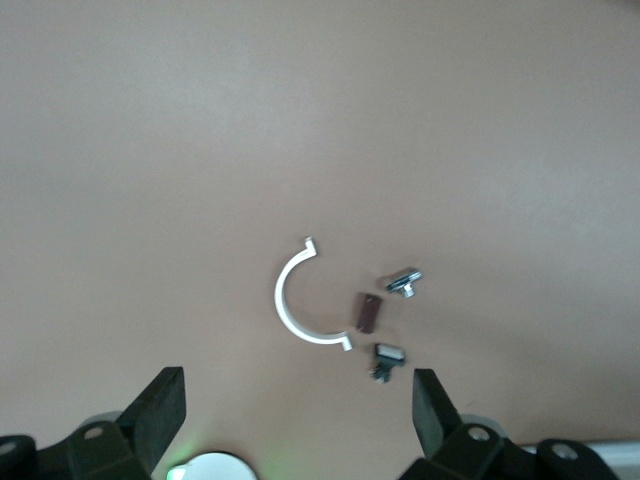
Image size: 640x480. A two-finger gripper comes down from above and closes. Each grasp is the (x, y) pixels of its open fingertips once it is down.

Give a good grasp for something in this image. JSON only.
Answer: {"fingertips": [[368, 356], [406, 357]]}

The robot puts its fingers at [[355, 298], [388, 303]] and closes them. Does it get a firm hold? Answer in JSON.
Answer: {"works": true}

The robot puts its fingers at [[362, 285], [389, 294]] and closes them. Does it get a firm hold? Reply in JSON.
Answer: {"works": false, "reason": "slips"}

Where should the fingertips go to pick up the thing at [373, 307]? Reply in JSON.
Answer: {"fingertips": [[354, 307], [381, 314]]}

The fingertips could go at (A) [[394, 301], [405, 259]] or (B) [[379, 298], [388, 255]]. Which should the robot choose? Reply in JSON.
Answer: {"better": "A", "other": "slips"}

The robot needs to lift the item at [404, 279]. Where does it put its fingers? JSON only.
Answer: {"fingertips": [[380, 290], [423, 267]]}

